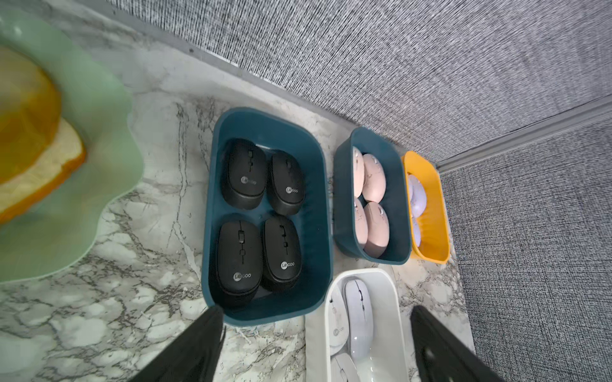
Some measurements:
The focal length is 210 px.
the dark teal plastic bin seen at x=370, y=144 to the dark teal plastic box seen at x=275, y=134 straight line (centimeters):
22.2
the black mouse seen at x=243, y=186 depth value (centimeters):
28.2
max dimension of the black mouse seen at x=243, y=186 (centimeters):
9.3
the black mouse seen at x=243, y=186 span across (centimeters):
5.5
